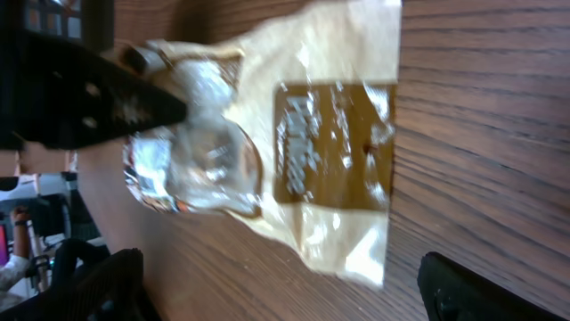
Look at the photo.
fingers to the packet how far
Give it in millimetres. A rough figure will do.
~108mm

